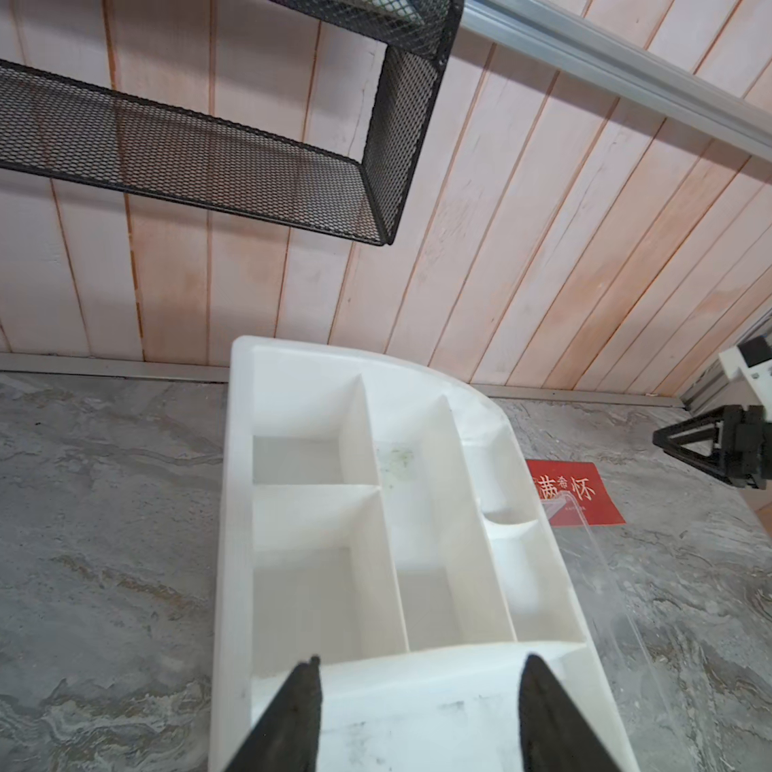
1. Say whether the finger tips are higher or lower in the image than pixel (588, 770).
Higher
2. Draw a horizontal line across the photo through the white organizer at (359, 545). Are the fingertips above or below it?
Below
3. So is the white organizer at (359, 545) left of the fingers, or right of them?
Left
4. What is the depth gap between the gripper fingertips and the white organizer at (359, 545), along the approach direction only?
About 10.0 centimetres
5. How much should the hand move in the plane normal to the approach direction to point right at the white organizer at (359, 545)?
2.7 centimetres to the left and 5.6 centimetres down
